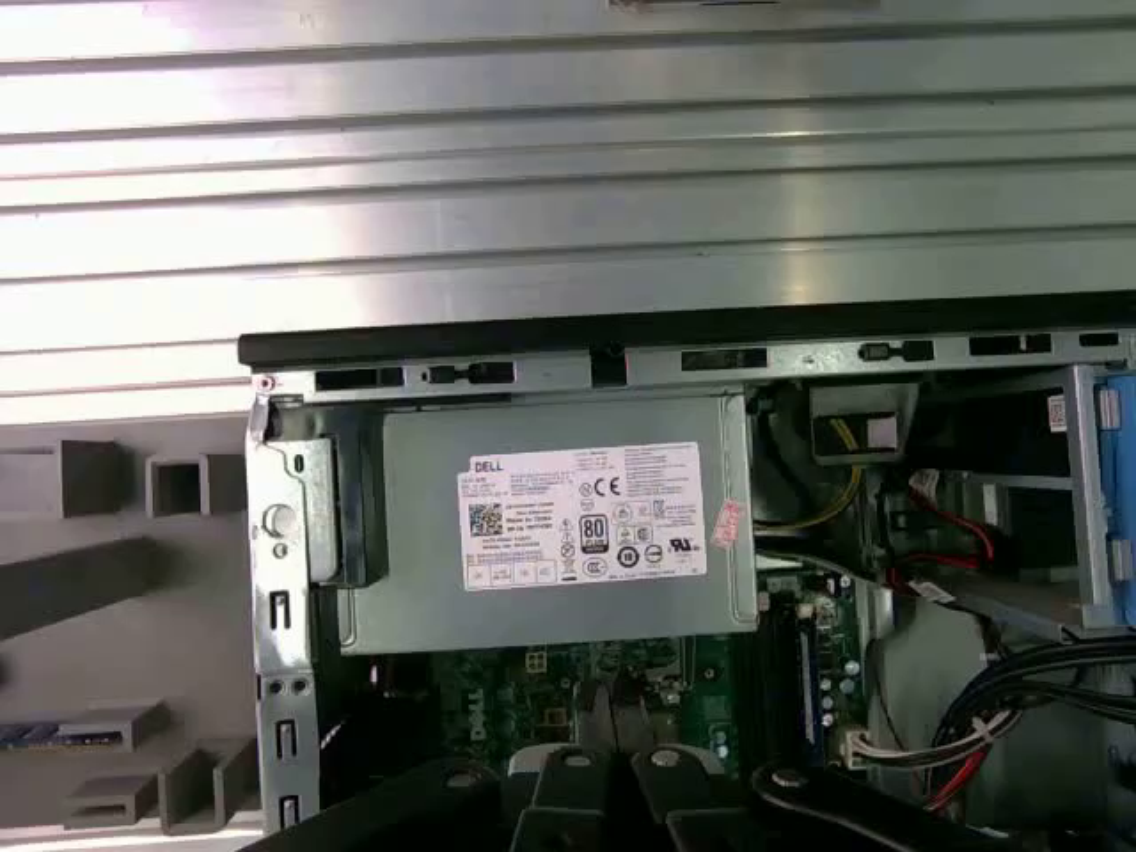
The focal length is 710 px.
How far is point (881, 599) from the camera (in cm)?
37.0
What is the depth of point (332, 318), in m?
0.383
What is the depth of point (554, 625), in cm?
22.3
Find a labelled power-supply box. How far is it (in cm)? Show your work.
Pixel: (549, 524)
Edges: (387, 532), (748, 509)
Size in pixels = sqrt((748 - 387)^2 + (532 - 509)^2) = 362 px
Actual size: about 11.5 cm
Depth = focal length * actual size / size in pixels = 710 * 11.5 / 362 = 22.6 cm
